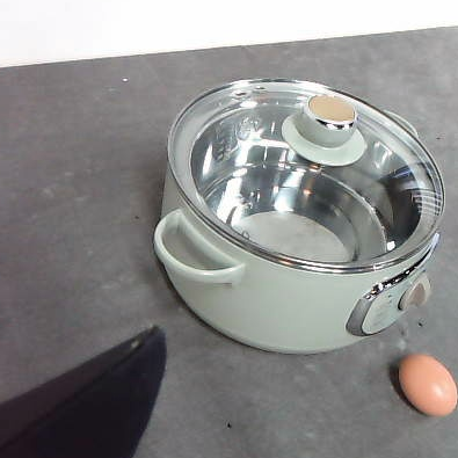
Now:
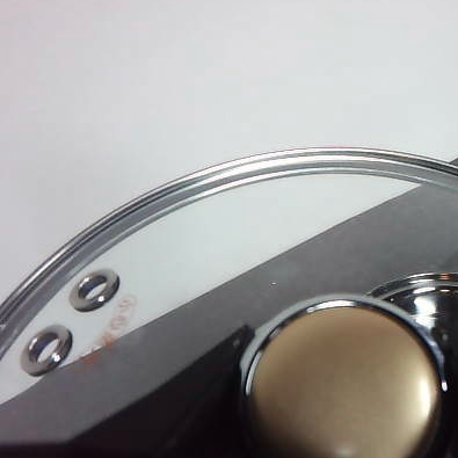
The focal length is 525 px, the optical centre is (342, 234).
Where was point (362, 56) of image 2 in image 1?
out of view
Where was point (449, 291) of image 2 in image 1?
hidden
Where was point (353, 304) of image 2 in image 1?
moved
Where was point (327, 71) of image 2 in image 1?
out of view
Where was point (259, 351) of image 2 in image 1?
moved
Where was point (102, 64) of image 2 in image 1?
out of view
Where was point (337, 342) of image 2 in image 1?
moved
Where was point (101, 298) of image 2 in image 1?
moved
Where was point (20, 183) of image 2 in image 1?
out of view
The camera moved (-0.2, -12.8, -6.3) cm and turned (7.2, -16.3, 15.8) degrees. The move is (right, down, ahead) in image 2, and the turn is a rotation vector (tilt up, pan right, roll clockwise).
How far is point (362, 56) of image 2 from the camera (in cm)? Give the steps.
Match in image 1: out of view, so can't triangulate
Depth by eye ~ 77.7 cm
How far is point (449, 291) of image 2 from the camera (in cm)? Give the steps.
Match in image 1: hidden, so can't triangulate
Depth by eye ~ 55.3 cm
